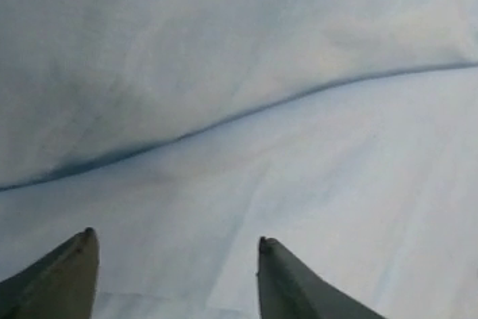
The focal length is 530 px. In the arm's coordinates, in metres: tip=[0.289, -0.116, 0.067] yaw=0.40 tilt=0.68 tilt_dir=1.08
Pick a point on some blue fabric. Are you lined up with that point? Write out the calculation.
Blue fabric: pixel (355, 58)
Spot straight below the gripper: (97, 169)
Error right in the image ≈ 0.122 m
Error up in the image ≈ 0.027 m
Image right, in the arm's axes = (cos(yaw), sin(yaw)) = (cos(0.40), sin(0.40)) = (0.921, 0.389)
Image up, in the arm's axes = (-sin(yaw), cos(yaw)) = (-0.389, 0.921)
Move = error right · image right + error up · image up = 0.122 · (0.921, 0.389) + 0.027 · (-0.389, 0.921) = (0.102, 0.072) m
Target = tip + move = (0.289, -0.116) + (0.102, 0.072) = (0.391, -0.044) m
Length of the move = √(0.102² + 0.072²) = 0.125 m
Lined up (within 0.02 m)? 0.125 ≥ 0.02, so no
